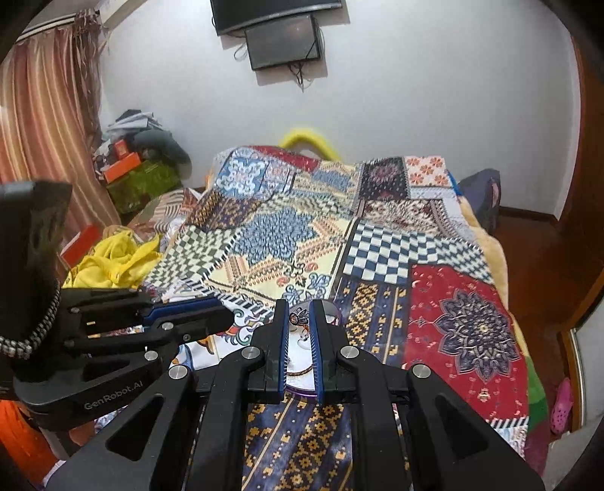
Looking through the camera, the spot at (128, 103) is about 1291 millimetres away.
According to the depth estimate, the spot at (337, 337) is 92 millimetres from the camera.
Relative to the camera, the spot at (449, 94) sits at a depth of 856 millimetres.
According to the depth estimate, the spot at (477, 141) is 960 millimetres from the camera.
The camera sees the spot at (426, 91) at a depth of 898 millimetres.
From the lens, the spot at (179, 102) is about 1270 millimetres away.
